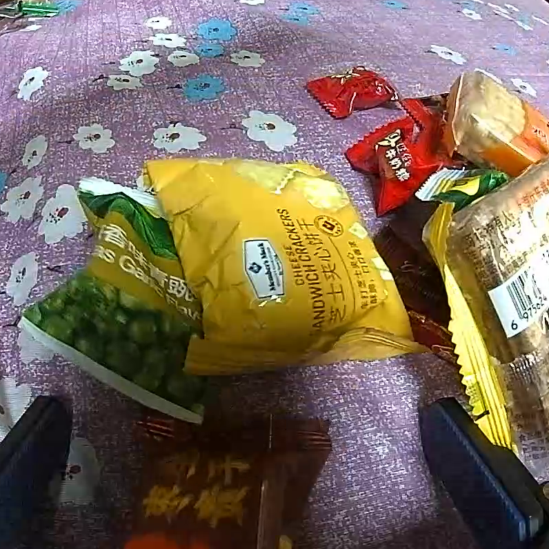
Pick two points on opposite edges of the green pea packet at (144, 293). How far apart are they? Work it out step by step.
Actual size ≈ 4.3 cm
Opposite edges: (105, 383), (171, 234)
Size in pixels = sqrt((171 - 105)^2 + (383 - 234)^2) = 163 px
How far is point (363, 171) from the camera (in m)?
0.16
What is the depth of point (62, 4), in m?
0.27
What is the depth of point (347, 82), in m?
0.18
